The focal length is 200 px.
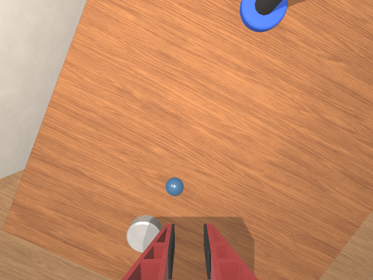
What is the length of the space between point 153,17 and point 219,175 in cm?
37.7

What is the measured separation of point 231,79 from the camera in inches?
17.39

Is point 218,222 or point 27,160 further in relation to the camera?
point 27,160

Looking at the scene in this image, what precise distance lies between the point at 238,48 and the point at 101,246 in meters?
0.591

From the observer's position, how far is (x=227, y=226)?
20.06 inches

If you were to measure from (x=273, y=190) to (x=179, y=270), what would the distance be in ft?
1.065

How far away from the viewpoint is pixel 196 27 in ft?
1.391

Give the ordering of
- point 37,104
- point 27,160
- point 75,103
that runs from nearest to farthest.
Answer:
1. point 75,103
2. point 37,104
3. point 27,160

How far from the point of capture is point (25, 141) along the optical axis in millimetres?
716

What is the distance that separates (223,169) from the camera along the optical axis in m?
0.481

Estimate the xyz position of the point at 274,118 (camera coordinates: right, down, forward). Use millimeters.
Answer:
(199, -49, 455)

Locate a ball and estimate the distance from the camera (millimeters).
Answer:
(174, 186), 449 millimeters

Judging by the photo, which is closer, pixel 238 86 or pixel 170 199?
pixel 238 86

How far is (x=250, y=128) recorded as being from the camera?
0.461 metres

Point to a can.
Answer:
(142, 232)

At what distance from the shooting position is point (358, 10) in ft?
1.346

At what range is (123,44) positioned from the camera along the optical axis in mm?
434

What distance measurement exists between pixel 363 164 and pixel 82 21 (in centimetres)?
70.5

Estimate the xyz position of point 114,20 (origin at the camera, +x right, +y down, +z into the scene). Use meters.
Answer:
(-0.152, -0.252, 0.426)
